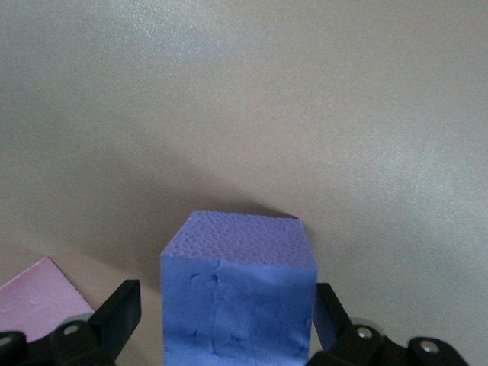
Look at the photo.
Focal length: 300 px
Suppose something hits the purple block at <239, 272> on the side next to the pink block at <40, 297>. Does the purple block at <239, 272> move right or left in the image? right
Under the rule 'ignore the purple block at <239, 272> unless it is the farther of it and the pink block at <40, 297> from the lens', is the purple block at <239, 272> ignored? yes
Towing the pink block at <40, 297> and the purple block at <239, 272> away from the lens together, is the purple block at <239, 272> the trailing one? yes
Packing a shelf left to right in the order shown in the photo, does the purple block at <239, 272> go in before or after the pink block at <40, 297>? after
